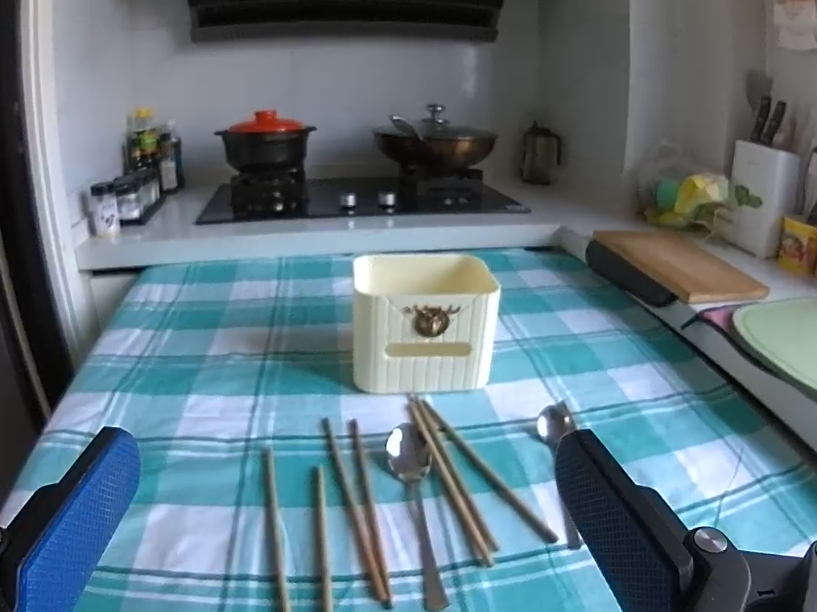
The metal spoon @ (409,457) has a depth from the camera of 17.8in.
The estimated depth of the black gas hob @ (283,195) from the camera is 46.5in.
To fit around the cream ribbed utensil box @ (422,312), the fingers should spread 6.2in.
